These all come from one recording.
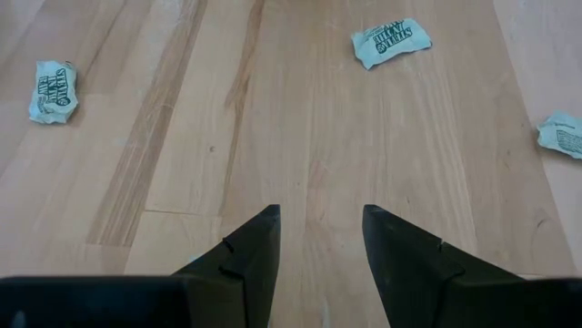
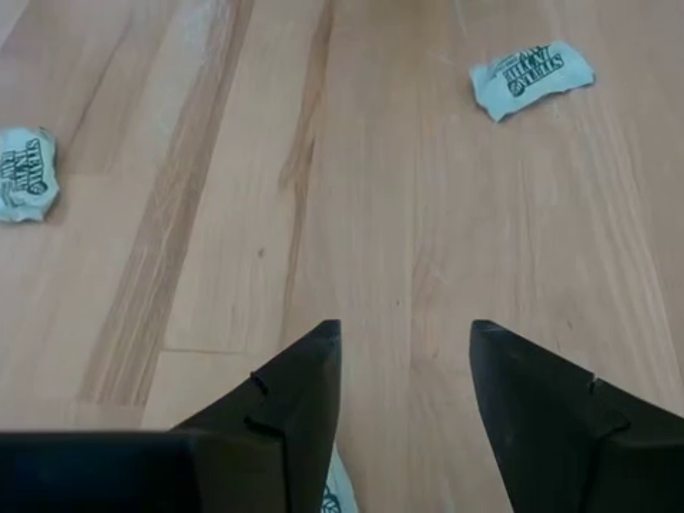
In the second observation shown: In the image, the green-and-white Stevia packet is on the right.
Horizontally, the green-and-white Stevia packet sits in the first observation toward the left.
